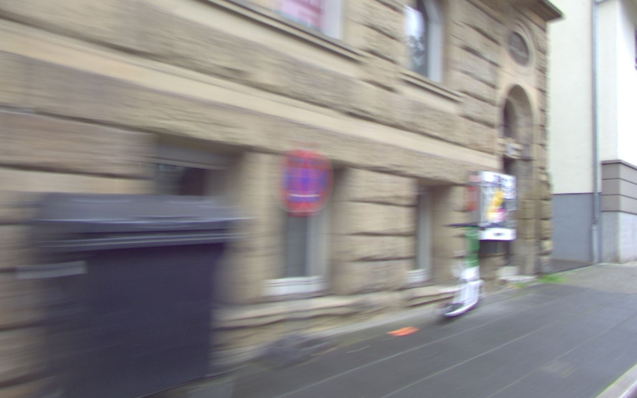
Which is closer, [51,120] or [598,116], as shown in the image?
[51,120]

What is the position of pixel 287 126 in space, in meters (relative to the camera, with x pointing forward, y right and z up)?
(4.76, -0.31, 0.70)

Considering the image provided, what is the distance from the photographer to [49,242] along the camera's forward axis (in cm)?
233

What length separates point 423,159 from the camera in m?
6.64

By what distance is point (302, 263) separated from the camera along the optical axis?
20.4 feet

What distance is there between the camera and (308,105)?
516 cm

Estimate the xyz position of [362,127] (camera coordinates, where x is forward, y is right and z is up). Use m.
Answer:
(5.77, 0.52, 0.83)

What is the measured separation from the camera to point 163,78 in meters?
3.95

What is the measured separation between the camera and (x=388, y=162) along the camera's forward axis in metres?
6.04

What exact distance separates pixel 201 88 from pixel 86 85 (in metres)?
1.05

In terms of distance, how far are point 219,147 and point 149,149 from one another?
0.69 m

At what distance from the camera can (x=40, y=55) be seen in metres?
3.25

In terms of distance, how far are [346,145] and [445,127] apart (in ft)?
7.54

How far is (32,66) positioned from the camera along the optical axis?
3.16m

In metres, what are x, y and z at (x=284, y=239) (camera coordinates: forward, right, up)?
(5.99, -0.44, -0.50)

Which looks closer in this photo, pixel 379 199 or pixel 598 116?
pixel 379 199

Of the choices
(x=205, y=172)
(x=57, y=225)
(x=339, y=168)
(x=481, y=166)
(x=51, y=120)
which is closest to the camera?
(x=57, y=225)

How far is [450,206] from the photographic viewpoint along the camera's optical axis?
7.42m

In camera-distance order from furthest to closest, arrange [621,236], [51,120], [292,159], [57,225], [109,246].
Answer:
[621,236], [292,159], [51,120], [109,246], [57,225]

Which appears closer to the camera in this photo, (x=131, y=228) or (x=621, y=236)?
(x=131, y=228)

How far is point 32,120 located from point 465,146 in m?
6.21

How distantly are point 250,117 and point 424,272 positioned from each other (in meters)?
4.26

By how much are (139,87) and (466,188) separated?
5.32 m
